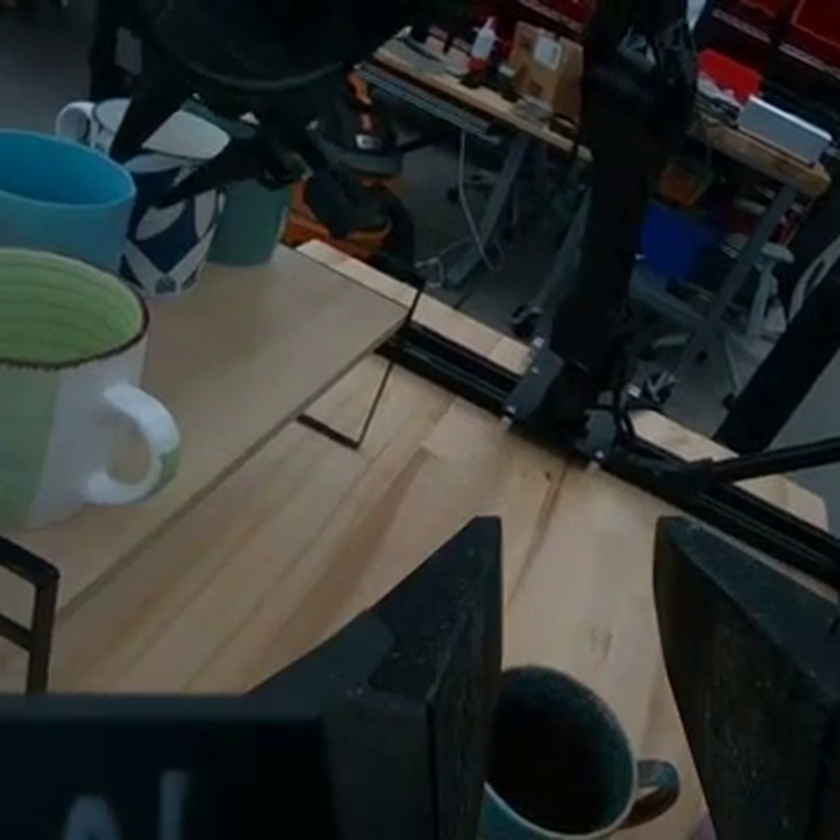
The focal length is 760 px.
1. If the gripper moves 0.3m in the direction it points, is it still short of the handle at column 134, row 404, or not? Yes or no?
No.
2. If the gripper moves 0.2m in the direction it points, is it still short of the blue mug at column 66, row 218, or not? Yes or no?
Yes.
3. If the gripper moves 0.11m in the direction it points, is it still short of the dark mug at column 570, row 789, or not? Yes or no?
Yes.
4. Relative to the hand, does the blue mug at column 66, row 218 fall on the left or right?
Left.
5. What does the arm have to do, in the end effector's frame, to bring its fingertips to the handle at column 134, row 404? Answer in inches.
Left 6.5in; down 1.5in; forward 7.5in.
